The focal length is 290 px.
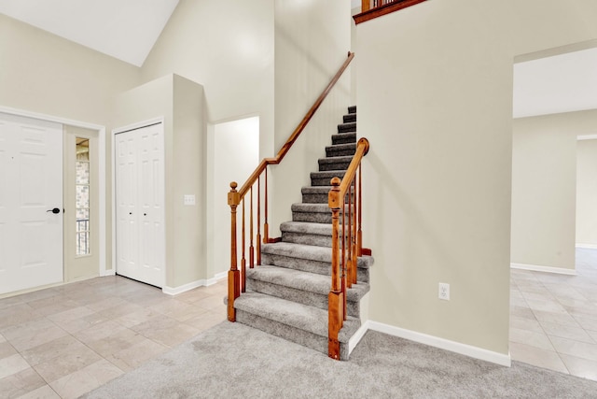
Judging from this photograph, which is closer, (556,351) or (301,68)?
(556,351)

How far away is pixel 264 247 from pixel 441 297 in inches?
62.3

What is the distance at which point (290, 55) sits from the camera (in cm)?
326

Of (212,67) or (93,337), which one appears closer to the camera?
(93,337)

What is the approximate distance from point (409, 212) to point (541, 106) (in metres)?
3.57

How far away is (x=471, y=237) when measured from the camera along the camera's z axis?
81.4 inches

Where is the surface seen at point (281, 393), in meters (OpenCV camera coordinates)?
(-0.10, 1.10, 1.65)

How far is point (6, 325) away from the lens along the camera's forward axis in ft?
8.38

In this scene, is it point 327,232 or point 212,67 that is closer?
point 327,232

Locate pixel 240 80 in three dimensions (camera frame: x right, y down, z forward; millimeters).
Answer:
(-668, -1357, 3338)

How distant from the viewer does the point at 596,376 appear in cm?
184

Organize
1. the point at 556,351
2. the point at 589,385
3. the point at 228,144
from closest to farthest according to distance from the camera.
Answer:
the point at 589,385, the point at 556,351, the point at 228,144

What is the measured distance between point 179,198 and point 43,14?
8.68ft

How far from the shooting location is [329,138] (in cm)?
406

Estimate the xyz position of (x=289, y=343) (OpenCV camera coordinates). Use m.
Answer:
(-0.07, 1.07, 2.17)

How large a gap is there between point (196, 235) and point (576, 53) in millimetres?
4349

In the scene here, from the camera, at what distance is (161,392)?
1.66 m

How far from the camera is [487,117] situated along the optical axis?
201 cm

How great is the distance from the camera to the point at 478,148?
204 centimetres

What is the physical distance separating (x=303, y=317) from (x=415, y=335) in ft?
2.93

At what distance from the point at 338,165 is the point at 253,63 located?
4.99ft

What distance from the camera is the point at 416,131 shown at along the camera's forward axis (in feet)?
7.43

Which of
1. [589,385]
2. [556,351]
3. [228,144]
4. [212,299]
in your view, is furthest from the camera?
[228,144]
